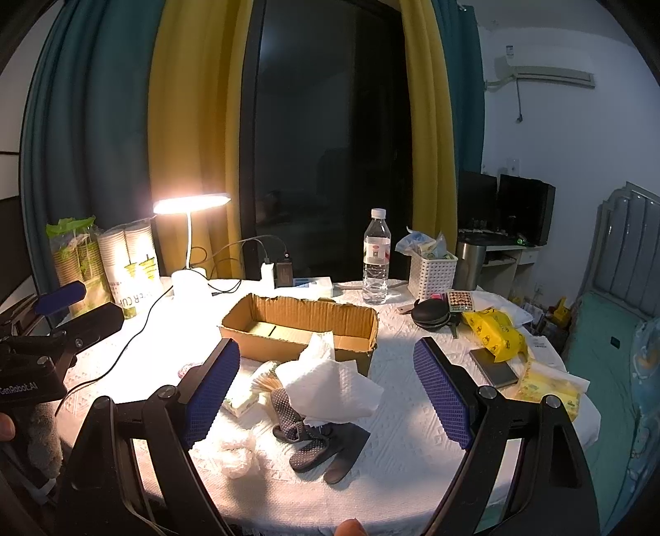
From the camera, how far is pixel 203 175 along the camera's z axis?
2.200 ft

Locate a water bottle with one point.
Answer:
(376,259)

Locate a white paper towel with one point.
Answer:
[330, 388]

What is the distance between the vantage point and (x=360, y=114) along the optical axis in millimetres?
990

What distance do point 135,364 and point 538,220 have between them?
2097mm

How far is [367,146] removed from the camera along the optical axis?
3.449 ft

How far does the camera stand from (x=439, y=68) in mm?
823

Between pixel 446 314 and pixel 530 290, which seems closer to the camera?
pixel 446 314

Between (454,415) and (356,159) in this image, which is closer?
(454,415)

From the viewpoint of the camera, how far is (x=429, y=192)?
3.395 feet

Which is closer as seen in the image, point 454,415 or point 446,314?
point 454,415

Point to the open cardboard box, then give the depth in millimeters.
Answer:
[300,330], 500 millimeters

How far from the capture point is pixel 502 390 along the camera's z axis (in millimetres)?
311

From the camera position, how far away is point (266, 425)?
0.290 metres

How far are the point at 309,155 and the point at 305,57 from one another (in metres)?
0.468

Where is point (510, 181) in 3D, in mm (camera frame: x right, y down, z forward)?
(1370, -653, 1446)

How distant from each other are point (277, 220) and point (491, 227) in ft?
5.020

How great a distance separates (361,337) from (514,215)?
5.575 feet

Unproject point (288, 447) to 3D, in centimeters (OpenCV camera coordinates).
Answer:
(-4.8, 22.4, 26.1)

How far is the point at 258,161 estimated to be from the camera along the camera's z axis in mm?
890
